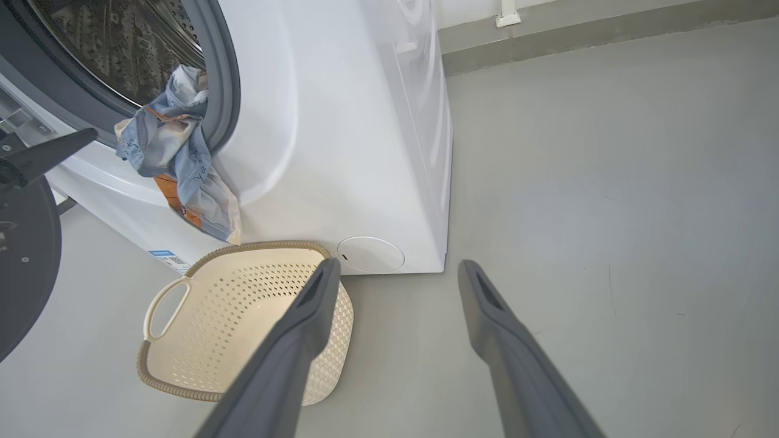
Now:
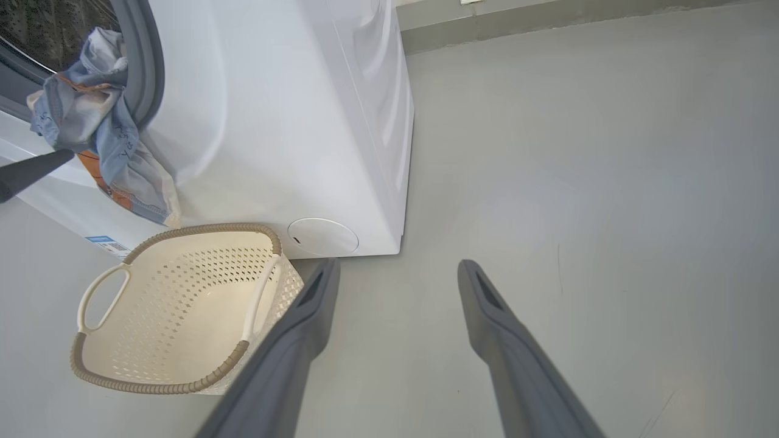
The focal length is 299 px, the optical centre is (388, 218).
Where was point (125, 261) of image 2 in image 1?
[187, 275]
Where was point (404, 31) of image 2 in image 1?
[444, 55]
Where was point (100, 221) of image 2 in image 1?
[164, 237]
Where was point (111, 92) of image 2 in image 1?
[189, 122]
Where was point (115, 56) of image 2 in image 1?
[196, 90]
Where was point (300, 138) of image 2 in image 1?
[358, 162]
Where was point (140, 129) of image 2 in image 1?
[212, 154]
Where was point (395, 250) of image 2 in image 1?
[440, 268]
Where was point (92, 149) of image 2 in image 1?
[170, 173]
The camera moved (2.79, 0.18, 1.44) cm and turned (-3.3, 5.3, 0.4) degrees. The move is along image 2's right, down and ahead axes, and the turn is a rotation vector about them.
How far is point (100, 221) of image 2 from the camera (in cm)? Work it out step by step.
Same point in image 1: (164, 237)
Lens distortion: too large to triangulate
Depth by eye ≈ 48.2 cm
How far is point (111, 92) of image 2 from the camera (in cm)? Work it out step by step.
Same point in image 1: (189, 122)
Lens distortion: too large to triangulate
Depth by eye ≈ 30.3 cm
